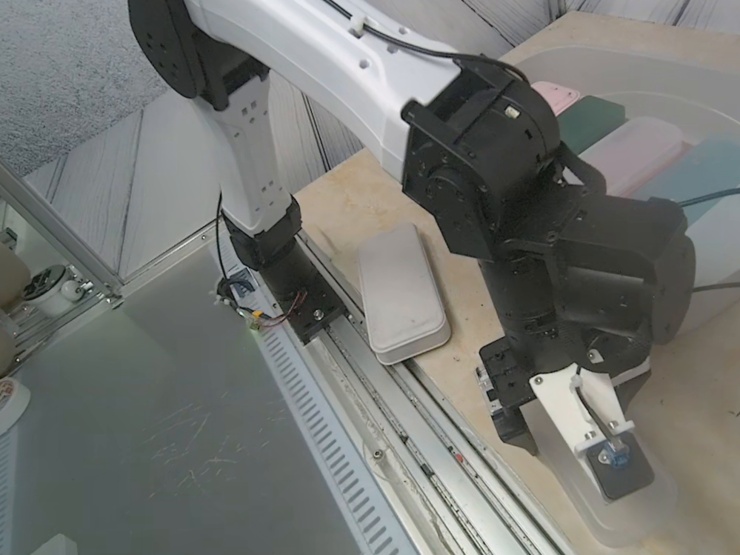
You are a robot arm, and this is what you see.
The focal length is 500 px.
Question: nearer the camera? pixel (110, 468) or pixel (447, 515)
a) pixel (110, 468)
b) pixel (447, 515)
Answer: b

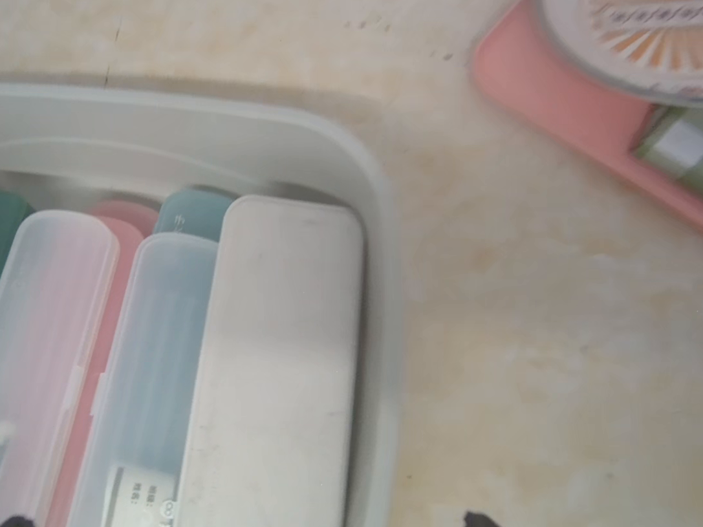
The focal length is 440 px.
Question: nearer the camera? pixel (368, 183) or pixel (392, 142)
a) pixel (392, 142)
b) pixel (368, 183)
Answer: b

